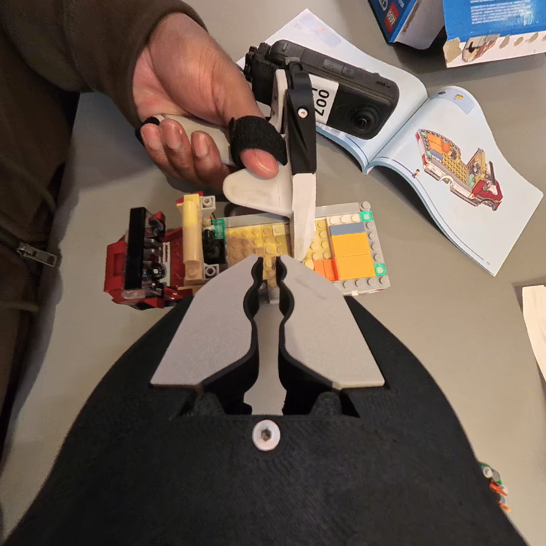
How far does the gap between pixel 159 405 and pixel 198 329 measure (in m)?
0.026

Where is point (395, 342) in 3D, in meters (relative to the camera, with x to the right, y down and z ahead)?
(0.039, 0.023, 0.076)

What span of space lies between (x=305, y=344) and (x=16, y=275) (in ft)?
0.772

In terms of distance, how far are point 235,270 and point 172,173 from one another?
0.123 metres

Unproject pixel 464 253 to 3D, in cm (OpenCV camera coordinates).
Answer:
(20.3, -2.0, 25.0)

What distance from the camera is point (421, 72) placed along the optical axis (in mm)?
292

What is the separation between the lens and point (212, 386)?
2.54 inches

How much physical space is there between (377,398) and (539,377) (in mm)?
298

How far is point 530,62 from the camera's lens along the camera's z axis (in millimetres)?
312

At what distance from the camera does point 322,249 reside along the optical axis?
0.170m

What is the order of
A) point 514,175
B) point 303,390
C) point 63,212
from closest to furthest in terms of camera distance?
point 303,390, point 63,212, point 514,175

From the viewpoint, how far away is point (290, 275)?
0.108 m

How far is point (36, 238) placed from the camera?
19.8cm

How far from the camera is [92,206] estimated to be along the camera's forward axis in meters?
0.223

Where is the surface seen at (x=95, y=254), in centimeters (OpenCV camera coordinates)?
(-16.2, -1.6, 21.4)

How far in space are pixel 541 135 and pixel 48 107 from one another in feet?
1.764

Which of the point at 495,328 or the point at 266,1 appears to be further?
the point at 266,1

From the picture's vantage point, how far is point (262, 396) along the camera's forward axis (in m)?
0.205

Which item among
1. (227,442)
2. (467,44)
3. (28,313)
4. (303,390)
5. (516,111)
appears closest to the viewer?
(227,442)

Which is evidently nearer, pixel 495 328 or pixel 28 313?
pixel 28 313

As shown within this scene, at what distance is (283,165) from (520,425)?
317 millimetres

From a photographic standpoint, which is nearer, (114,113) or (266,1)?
(114,113)

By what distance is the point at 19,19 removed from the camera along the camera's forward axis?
161mm
